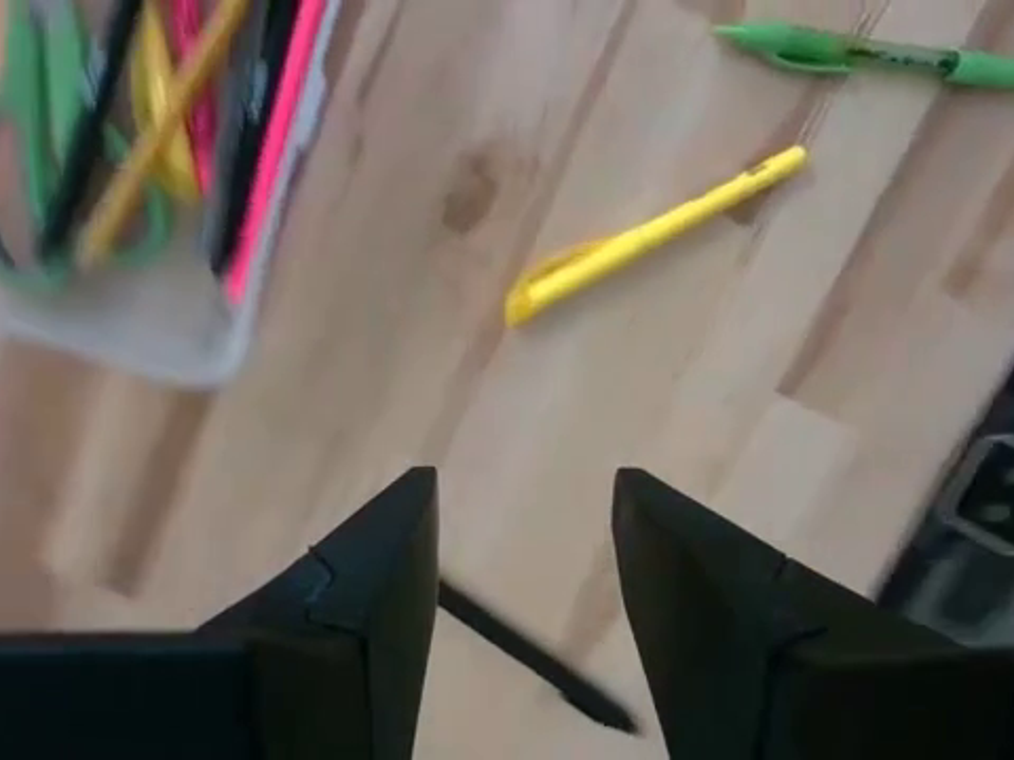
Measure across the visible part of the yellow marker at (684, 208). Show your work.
Physical span ≈ 13.5 cm
Edges: (505, 306), (800, 146)
Span in the image = √((800 − 505)² + (306 − 146)²) = 336 px
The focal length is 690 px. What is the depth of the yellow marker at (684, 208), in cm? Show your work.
Distance = focal length × physical span ÷ span in the image = 690 × 13.5 ÷ 336 = 27.7 cm
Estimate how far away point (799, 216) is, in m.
0.286
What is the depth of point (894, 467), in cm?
31.4
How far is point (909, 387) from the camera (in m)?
0.305
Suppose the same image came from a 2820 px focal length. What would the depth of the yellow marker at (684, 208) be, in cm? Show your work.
Distance = focal length × physical span ÷ span in the image = 2820 × 13.5 ÷ 336 = 113.3 cm
